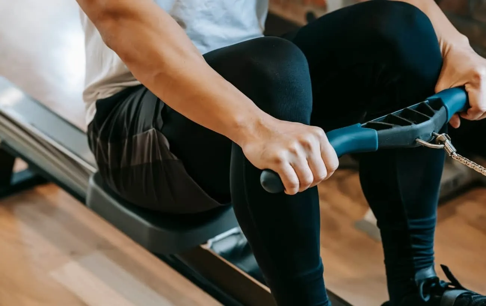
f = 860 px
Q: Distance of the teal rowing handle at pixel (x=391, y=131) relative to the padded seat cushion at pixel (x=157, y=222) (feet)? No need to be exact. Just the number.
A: 2
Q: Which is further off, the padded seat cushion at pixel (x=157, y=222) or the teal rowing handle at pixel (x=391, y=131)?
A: padded seat cushion
